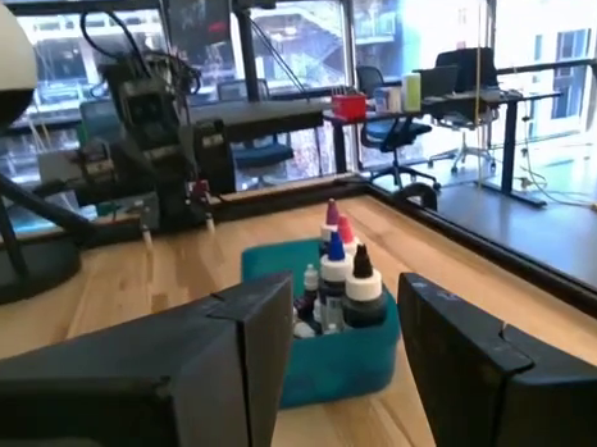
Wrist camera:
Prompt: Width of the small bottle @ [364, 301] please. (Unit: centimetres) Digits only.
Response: 2.5

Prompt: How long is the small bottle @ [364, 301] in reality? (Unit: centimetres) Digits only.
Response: 6.1

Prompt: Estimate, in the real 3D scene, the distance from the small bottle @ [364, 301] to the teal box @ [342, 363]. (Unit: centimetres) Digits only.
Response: 4.9

